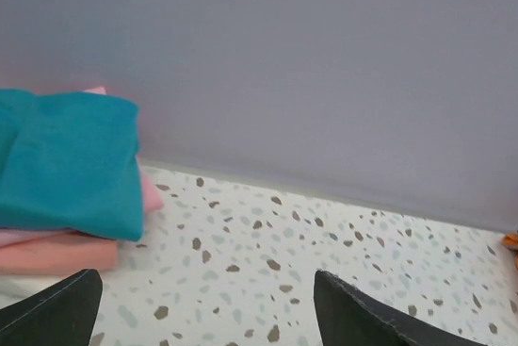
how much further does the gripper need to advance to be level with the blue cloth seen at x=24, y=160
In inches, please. 8.9 inches along the approach axis.
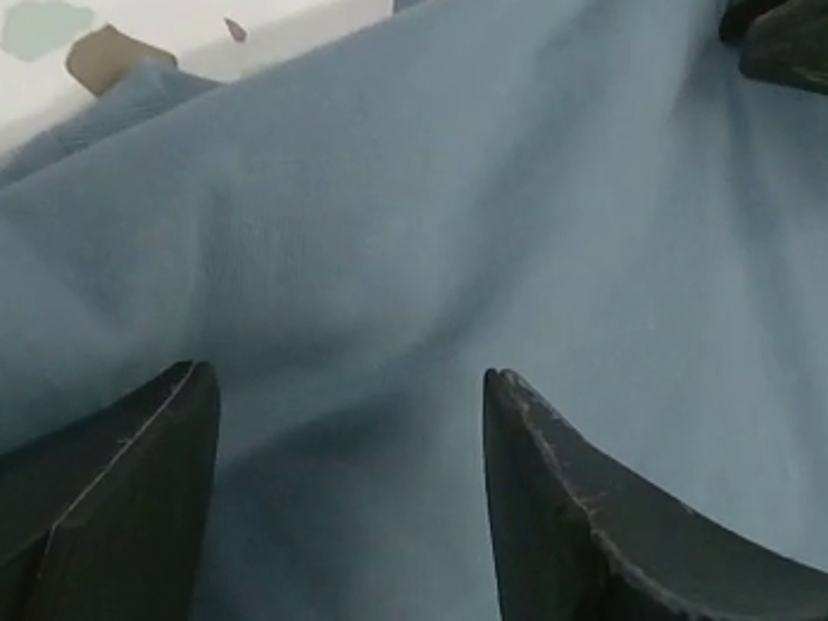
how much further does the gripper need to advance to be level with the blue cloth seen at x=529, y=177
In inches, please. 2.7 inches along the approach axis.
